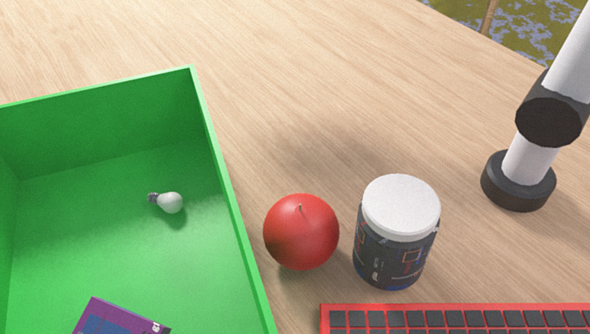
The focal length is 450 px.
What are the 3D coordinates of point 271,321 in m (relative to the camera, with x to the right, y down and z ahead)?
(-0.017, 0.115, 0.330)

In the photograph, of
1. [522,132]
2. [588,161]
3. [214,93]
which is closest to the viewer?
[522,132]

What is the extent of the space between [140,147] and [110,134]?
4.4 centimetres

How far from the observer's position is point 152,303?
467 millimetres

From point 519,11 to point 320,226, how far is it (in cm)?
245.7

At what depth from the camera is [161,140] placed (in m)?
0.612

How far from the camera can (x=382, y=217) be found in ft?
1.318

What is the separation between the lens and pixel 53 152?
1.868 feet

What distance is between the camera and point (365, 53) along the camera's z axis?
75.7cm

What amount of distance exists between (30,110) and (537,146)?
567 millimetres

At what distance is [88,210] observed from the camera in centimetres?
55.0

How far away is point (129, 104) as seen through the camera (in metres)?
0.554

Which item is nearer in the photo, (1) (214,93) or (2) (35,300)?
(2) (35,300)

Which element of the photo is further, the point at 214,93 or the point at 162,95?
the point at 214,93

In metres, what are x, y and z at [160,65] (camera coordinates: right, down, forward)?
(-0.227, -0.171, 0.751)

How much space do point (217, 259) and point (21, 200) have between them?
10.79 inches

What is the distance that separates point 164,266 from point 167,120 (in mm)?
199

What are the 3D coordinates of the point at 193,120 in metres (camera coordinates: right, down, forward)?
(-0.137, -0.064, 0.605)

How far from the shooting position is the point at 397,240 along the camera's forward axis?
1.308 feet

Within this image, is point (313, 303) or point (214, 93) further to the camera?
point (214, 93)

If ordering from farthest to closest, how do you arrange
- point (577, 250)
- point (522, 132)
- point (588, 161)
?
point (588, 161), point (577, 250), point (522, 132)

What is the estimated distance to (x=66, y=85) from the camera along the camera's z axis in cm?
72.2

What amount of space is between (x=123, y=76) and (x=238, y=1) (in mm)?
292
